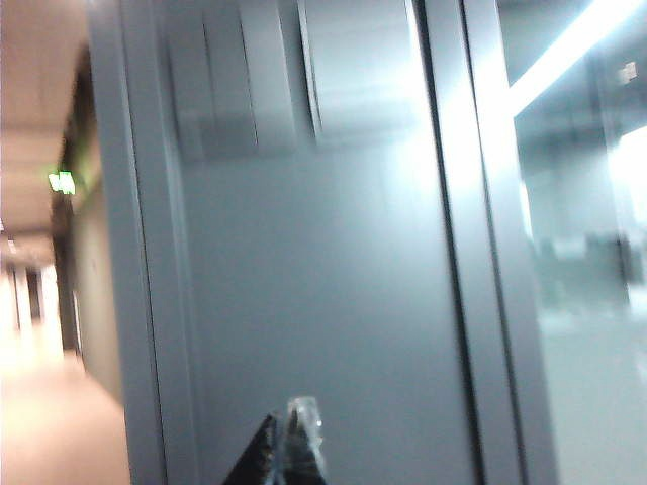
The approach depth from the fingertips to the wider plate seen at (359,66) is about 31.7 cm.
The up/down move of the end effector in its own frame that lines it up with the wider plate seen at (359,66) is 1.0 cm up.
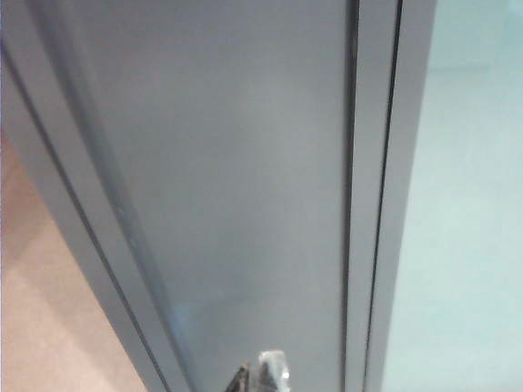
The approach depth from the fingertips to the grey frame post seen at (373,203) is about 25.9 cm.
